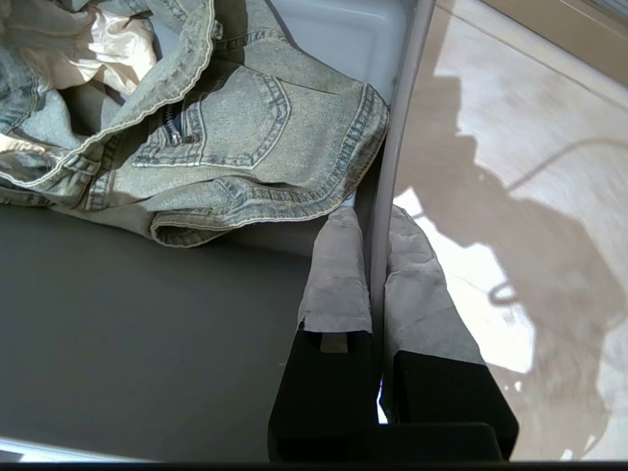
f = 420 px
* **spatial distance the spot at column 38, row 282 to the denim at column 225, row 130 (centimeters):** 13.2
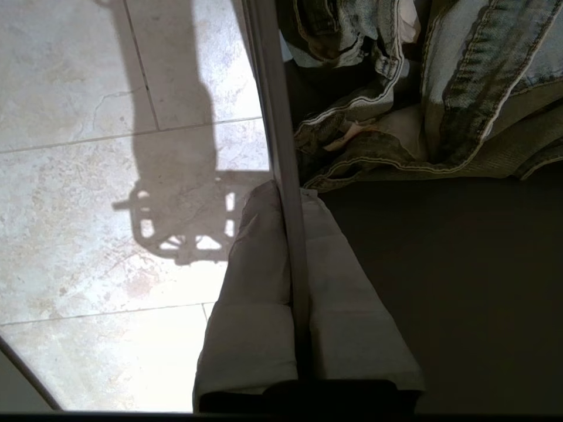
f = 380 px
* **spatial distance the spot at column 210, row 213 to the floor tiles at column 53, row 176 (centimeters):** 25.0
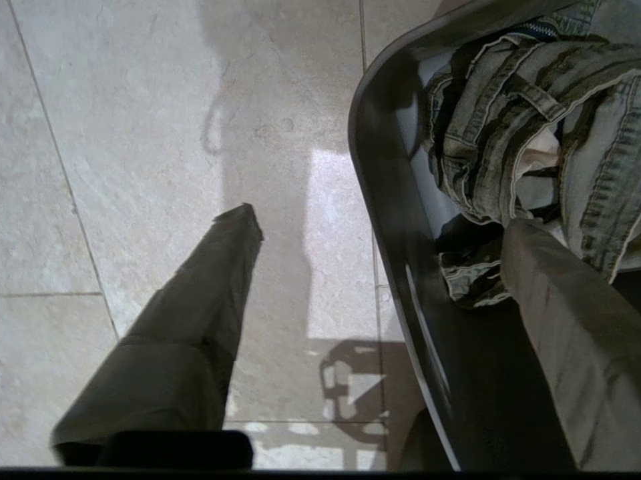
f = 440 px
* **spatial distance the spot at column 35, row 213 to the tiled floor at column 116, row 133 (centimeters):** 15.6
